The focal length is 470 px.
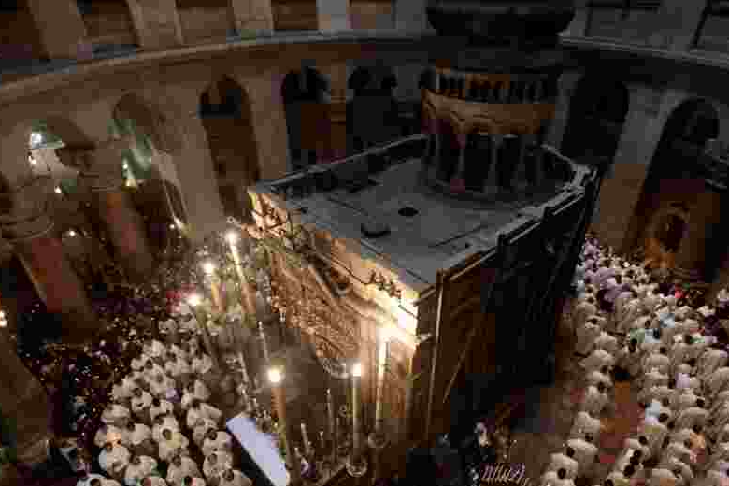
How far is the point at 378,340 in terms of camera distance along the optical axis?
9.78 m

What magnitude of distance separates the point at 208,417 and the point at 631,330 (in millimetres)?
12426

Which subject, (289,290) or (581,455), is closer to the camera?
(581,455)

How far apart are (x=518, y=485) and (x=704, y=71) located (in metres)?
13.5

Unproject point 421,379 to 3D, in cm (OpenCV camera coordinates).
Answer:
(120, 290, 977)

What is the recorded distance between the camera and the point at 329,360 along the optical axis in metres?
11.9

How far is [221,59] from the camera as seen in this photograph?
53.2ft

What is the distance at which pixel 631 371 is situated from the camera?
1341 centimetres

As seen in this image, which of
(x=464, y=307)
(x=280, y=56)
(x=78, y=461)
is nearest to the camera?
(x=464, y=307)

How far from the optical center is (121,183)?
1523cm

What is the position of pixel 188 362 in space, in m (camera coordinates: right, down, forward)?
(-4.84, 3.32, 13.19)

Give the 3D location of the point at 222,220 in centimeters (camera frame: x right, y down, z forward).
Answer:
(-548, -84, 1891)

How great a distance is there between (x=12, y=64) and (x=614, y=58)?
1842 centimetres

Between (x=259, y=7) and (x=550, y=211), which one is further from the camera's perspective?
(x=259, y=7)

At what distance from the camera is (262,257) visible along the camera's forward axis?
12.8 metres

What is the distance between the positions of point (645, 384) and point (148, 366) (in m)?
13.4

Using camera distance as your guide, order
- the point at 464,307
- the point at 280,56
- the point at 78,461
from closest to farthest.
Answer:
the point at 464,307 → the point at 78,461 → the point at 280,56

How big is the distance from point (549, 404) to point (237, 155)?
49.8 ft

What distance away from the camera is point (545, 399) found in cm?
1313

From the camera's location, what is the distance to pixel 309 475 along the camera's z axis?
32.9ft

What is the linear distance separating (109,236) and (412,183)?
10.9 metres

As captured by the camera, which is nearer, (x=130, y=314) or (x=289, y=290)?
(x=289, y=290)

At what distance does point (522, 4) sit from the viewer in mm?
10051
